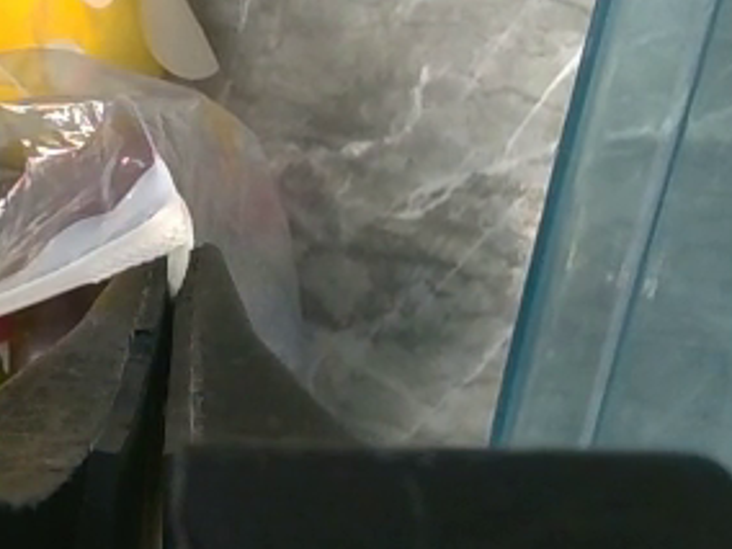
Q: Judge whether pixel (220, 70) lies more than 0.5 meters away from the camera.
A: no
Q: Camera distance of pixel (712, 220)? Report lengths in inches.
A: 8.5 inches
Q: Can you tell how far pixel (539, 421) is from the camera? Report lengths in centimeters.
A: 24.6 centimeters
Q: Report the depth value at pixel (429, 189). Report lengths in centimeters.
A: 24.4 centimeters
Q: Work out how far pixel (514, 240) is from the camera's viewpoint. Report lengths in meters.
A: 0.237 meters
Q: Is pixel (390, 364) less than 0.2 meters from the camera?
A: no
